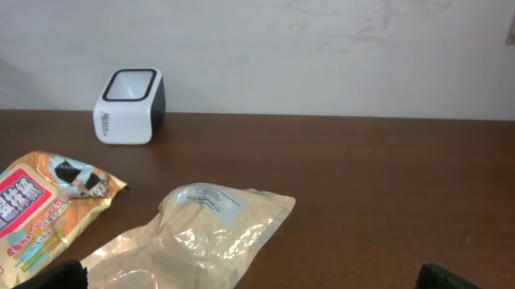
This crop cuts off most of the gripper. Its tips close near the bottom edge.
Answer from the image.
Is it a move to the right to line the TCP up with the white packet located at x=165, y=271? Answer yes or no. no
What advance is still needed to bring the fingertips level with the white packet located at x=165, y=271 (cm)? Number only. 13.2
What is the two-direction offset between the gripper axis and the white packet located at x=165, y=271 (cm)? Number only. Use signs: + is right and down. (-6.6, 12.3)
